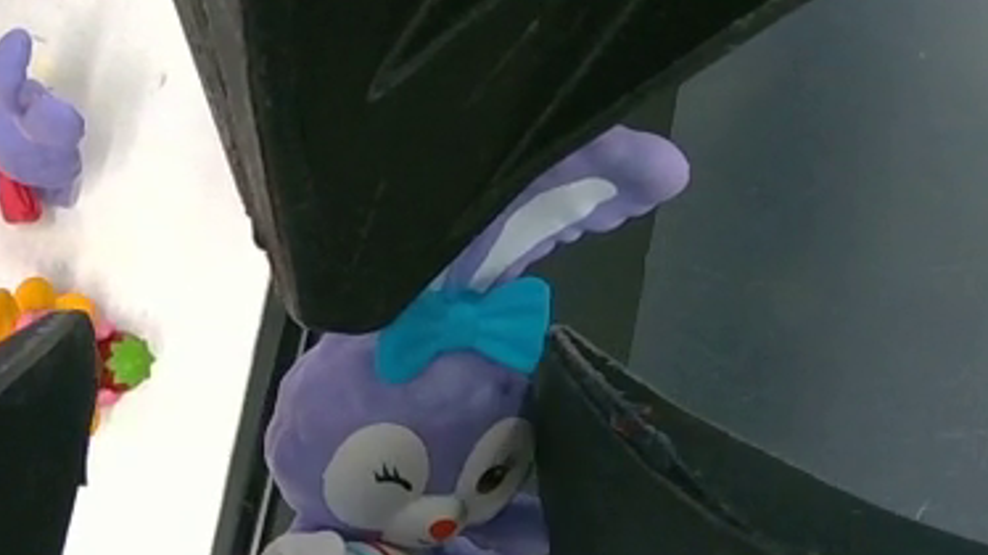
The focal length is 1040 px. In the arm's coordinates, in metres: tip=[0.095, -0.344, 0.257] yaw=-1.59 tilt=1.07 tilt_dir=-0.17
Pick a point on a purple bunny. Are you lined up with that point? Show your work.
Purple bunny: at (402, 477)
Going straight down, the gripper lands at: (308, 345)
Gap right in the image ≈ 0.007 m
Gap up in the image ≈ -0.017 m
Image right, in the arm's axes = (cos(yaw), sin(yaw)) = (cos(-1.59), sin(-1.59)) = (-0.019, -1.000)
Image up, in the arm's axes = (-sin(yaw), cos(yaw)) = (1.000, -0.019)
Move = gap right * image right + gap up * image up = 0.007 * (-0.019, -1.000) + (-0.017) * (1.000, -0.019) = (-0.017, -0.007) m
Goal = tip + move = (0.095, -0.344) + (-0.017, -0.007) = (0.078, -0.351) m
Length of the move = sqrt((-0.017)^2 + (-0.007)^2) = 0.018 m
Lined up (within 0.02 m)? 0.018 < 0.02, so yes
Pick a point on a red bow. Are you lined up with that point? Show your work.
Red bow: at (17, 199)
Going straight down, the gripper lands at: (308, 345)
Gap right in the image ≈ -0.053 m
Gap up in the image ≈ 0.056 m
Image right, in the arm's axes = (cos(yaw), sin(yaw)) = (cos(-1.59), sin(-1.59)) = (-0.019, -1.000)
Image up, in the arm's axes = (-sin(yaw), cos(yaw)) = (1.000, -0.019)
Move = gap right * image right + gap up * image up = -0.053 * (-0.019, -1.000) + 0.056 * (1.000, -0.019) = (0.057, 0.052) m
Goal = tip + move = (0.095, -0.344) + (0.057, 0.052) = (0.152, -0.292) m
Length of the move = sqrt(0.057^2 + 0.052^2) = 0.077 m
Lined up (within 0.02 m)? 0.077 >= 0.02, so no
